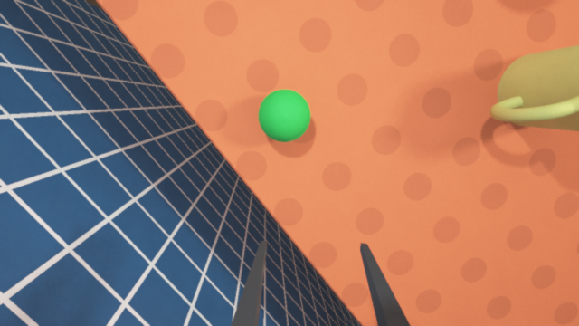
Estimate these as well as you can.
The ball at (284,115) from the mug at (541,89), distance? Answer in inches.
7.9 in
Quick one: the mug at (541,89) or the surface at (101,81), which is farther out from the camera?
the surface at (101,81)
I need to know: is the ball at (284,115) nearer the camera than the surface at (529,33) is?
yes
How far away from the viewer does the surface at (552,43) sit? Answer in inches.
11.0 in
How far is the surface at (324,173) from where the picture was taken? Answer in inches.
11.4 in
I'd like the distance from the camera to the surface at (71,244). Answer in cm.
22.7 cm
